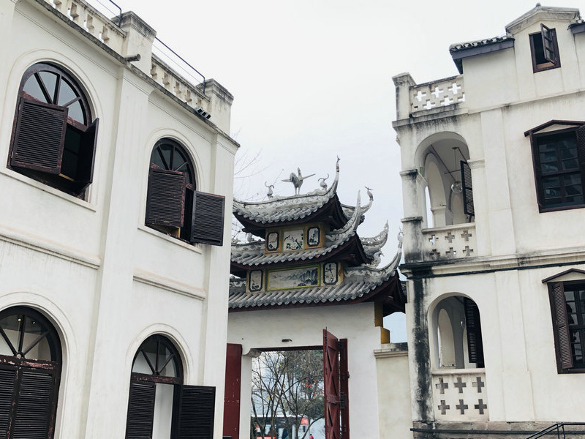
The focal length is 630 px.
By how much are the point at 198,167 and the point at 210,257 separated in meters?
1.71

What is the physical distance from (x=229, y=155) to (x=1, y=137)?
532cm

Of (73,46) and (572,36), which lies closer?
(73,46)

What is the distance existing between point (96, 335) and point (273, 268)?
857cm

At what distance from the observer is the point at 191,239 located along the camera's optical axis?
1103 centimetres

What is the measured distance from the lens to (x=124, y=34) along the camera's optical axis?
33.6 feet

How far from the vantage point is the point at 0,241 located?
7.60 metres

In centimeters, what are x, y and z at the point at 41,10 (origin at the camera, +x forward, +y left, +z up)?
(859, 343, 285)

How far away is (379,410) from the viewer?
14155 millimetres

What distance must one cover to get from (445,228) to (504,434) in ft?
13.6

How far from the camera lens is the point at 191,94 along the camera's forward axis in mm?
11869

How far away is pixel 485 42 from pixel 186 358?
908 cm

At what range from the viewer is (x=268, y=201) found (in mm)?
18076

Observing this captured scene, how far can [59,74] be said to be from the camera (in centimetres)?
900

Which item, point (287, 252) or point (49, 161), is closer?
point (49, 161)

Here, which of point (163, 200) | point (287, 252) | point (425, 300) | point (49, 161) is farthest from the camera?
point (287, 252)

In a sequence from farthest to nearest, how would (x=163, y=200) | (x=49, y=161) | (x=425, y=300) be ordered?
1. (x=425, y=300)
2. (x=163, y=200)
3. (x=49, y=161)

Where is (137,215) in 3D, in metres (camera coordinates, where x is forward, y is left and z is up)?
(9.84, 2.43, 0.06)

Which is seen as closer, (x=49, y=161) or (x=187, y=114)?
(x=49, y=161)

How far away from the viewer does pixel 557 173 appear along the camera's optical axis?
12.4 m

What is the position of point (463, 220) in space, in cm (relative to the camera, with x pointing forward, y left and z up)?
(1711, -464, -3)

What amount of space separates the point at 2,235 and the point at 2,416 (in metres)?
2.13

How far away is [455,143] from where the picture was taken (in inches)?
604
